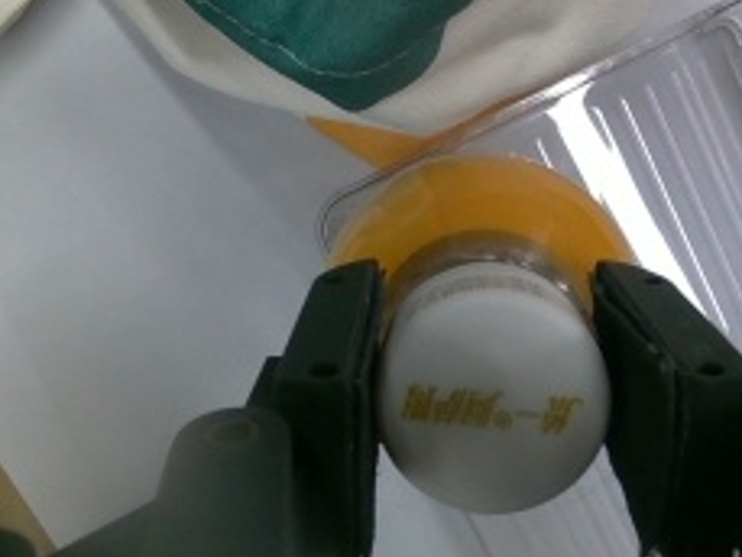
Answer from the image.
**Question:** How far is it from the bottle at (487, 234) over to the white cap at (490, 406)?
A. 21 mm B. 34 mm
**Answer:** B.

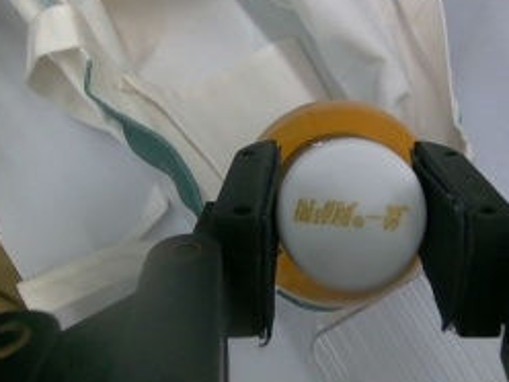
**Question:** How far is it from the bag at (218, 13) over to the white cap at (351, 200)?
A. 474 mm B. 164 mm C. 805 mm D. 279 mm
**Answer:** D.

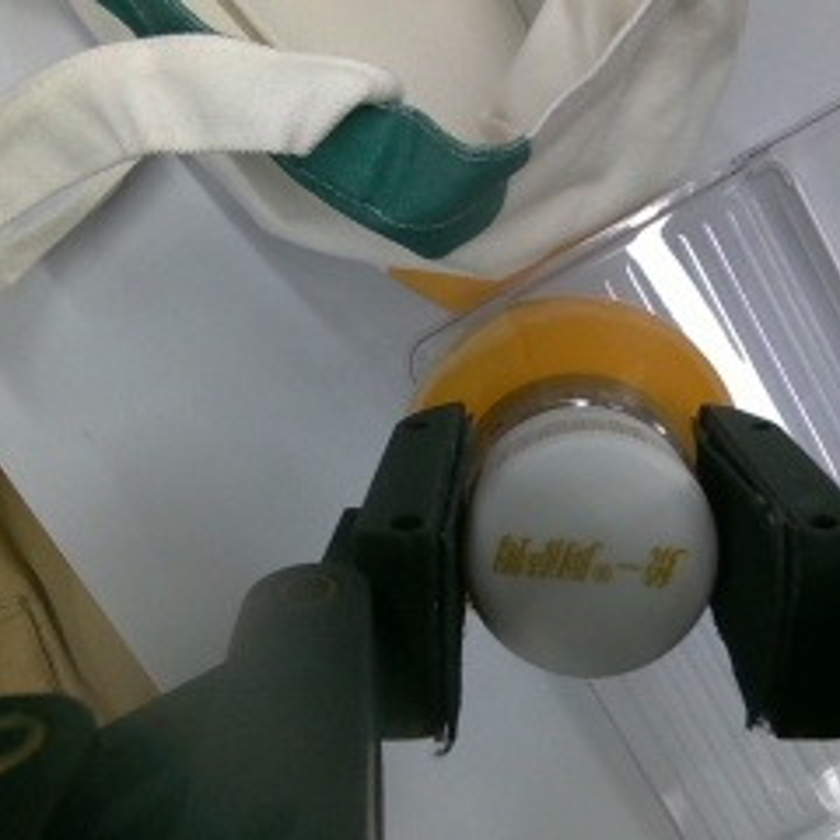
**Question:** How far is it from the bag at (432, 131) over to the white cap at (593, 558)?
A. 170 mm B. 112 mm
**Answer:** B.

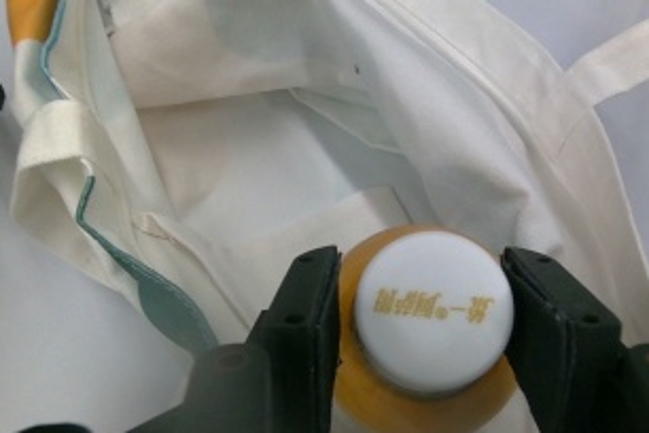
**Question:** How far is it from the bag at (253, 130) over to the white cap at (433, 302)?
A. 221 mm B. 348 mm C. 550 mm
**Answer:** A.

